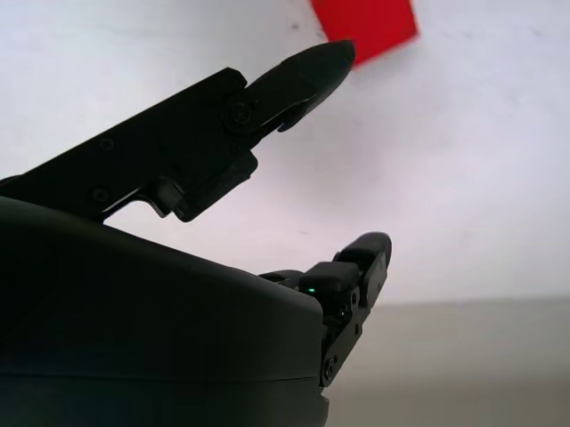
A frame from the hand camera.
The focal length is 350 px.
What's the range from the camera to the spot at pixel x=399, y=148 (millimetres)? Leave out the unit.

341

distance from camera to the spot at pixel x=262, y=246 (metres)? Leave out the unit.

0.461

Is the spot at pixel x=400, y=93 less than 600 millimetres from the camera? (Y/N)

Y

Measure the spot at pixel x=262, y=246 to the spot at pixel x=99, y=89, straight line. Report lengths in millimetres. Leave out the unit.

260

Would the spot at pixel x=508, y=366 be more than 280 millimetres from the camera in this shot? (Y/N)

Y

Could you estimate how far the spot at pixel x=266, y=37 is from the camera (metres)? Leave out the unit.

0.246

